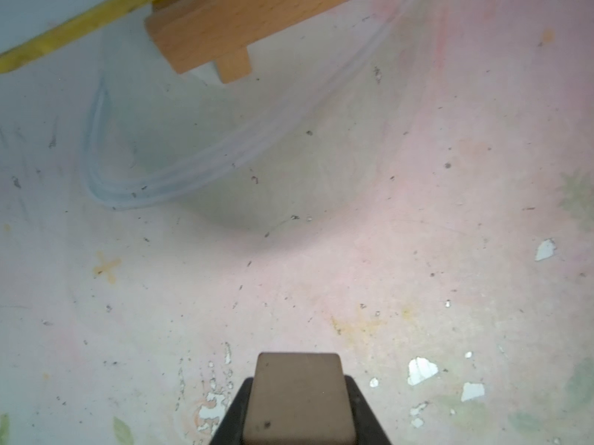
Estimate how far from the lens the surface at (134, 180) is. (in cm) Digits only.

16.8

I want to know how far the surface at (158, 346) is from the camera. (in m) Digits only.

0.181

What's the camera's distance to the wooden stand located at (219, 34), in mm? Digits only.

99

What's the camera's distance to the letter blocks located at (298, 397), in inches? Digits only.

2.8

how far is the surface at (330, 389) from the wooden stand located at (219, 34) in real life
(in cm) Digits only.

12.5

